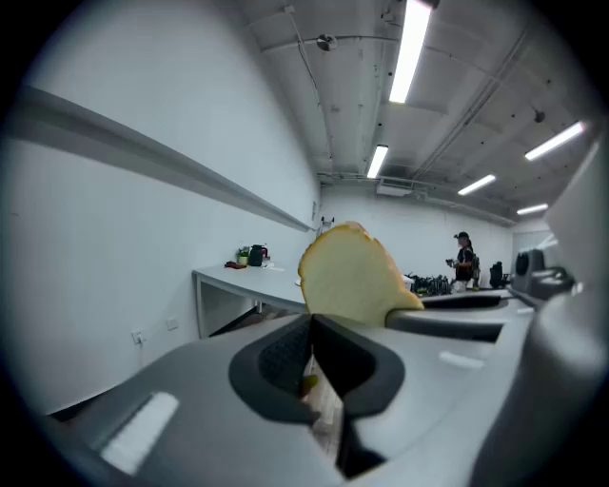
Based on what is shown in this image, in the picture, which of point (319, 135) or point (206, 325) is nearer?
point (206, 325)

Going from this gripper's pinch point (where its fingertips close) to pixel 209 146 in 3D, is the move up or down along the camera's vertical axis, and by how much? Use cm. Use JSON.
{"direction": "up", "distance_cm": 71.2}

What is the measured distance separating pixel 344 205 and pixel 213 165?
3.827 m

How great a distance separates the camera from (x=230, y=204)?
121.3 centimetres

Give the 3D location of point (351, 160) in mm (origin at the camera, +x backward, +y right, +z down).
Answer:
(-3088, 1084, -2017)

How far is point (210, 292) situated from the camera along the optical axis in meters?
1.069

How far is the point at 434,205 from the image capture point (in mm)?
3488

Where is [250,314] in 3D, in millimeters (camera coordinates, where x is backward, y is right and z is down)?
(-1654, -709, 899)

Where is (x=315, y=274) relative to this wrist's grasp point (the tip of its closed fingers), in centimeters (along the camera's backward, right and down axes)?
(-3.8, 0.1, -2.1)

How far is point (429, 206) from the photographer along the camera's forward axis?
138.91 inches

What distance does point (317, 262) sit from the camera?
149 millimetres

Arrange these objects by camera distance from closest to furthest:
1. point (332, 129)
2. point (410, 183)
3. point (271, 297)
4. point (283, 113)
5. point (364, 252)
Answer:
point (364, 252) < point (271, 297) < point (283, 113) < point (332, 129) < point (410, 183)

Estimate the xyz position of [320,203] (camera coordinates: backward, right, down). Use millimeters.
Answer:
(-4310, 422, -1260)

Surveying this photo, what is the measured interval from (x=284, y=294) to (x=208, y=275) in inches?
22.09

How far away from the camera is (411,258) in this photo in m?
3.589

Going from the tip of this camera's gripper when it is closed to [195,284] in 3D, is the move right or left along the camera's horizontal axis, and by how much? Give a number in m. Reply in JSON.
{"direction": "left", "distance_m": 0.870}

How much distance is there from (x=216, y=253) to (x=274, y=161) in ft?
4.047

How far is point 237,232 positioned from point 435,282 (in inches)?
177.03

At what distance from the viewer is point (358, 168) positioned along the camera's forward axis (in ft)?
11.095

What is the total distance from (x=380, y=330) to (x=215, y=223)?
1310mm

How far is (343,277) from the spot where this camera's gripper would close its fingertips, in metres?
0.040

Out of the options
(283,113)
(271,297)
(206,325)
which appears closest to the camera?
(271,297)

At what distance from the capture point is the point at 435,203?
3.481 meters

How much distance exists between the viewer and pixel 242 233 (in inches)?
56.00

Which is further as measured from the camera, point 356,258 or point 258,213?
point 258,213

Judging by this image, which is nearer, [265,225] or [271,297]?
[271,297]

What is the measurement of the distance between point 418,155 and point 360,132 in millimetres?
1504
